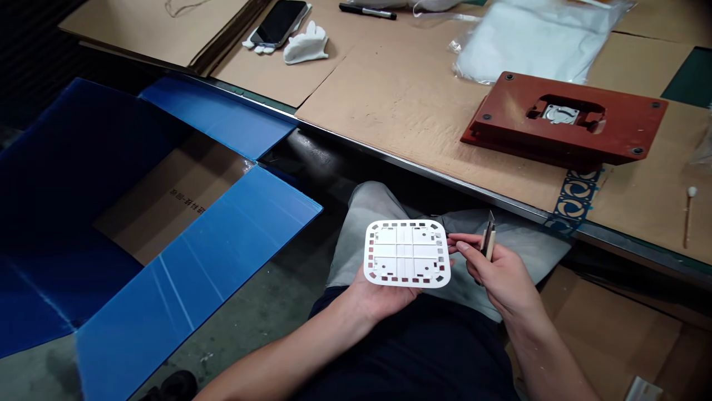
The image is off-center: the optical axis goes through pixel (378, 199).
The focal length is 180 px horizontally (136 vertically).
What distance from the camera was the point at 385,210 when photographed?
0.493 metres

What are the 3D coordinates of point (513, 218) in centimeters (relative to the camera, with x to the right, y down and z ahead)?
(31.7, 5.8, 42.0)

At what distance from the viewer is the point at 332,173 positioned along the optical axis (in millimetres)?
1068

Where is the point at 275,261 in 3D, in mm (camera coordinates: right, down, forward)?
(-566, 448, 980)

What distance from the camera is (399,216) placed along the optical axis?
0.493 m

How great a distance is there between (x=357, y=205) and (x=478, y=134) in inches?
13.74

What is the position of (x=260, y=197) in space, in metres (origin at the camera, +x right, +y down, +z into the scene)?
(-0.228, -0.006, 0.342)

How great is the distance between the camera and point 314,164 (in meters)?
1.068

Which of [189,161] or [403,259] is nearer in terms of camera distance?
[403,259]

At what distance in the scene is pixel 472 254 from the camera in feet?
0.784

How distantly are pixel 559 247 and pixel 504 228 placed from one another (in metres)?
0.096

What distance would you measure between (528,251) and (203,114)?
817 millimetres

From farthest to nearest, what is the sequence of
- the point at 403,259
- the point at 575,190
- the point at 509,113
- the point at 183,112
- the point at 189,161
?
the point at 189,161 → the point at 183,112 → the point at 575,190 → the point at 509,113 → the point at 403,259

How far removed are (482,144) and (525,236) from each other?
26.5 cm

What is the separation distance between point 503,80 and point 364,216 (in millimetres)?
410

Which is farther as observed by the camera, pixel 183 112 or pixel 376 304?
pixel 183 112

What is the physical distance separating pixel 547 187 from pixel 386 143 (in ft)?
0.918

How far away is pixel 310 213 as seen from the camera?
299mm

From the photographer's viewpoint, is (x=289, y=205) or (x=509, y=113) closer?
(x=509, y=113)

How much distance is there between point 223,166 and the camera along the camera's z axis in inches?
22.40

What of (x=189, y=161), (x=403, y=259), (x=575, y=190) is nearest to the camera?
(x=403, y=259)

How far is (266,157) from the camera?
1.093m

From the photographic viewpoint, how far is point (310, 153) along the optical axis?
3.538ft
